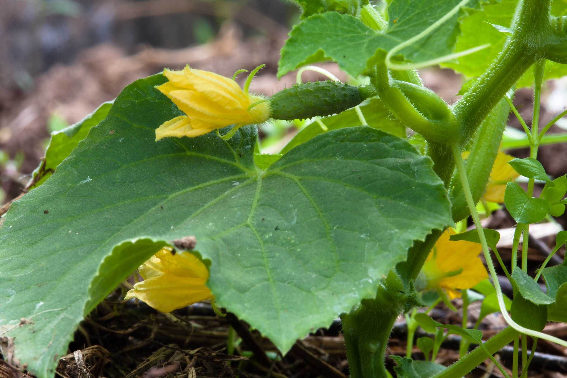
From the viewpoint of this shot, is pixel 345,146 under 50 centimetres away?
yes

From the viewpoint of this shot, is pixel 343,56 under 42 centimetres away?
yes

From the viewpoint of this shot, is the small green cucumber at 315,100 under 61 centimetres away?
yes

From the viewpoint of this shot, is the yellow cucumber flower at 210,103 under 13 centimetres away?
no

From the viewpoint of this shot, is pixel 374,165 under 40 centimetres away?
yes

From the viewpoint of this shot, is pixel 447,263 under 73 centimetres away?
yes

